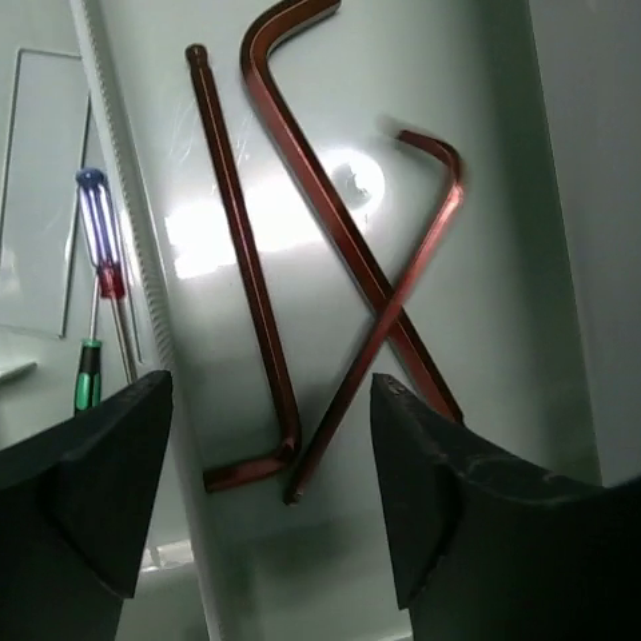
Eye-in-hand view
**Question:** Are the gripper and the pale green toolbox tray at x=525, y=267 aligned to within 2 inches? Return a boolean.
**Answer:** false

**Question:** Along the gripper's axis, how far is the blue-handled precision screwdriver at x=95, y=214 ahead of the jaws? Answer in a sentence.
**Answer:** The gripper's remaining advance to be level with the blue-handled precision screwdriver at x=95, y=214 is 6.1 inches.

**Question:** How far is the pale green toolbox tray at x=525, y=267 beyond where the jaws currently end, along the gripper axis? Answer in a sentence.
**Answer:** The along-axis distance from the fingertips to the pale green toolbox tray at x=525, y=267 works out to 2.5 inches.

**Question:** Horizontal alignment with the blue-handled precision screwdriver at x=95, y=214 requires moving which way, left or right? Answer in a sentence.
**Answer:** Relative to the end effector, the blue-handled precision screwdriver at x=95, y=214 falls on the left.

